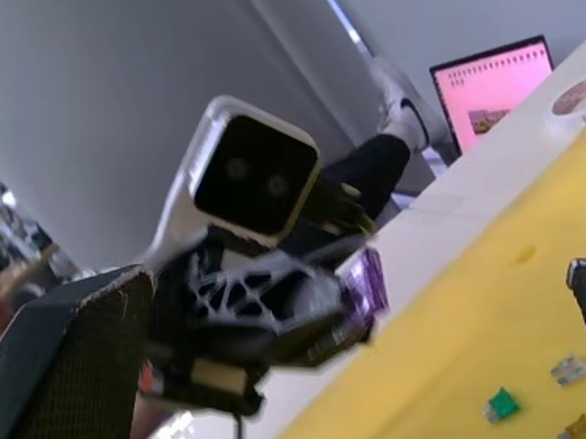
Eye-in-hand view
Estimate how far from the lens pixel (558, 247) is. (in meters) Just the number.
0.427
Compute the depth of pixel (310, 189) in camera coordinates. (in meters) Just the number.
0.244
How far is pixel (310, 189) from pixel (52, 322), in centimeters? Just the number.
17.9
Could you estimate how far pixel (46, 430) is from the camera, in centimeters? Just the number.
6.4
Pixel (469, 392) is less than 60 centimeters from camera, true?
Yes.
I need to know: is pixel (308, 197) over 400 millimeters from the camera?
No.
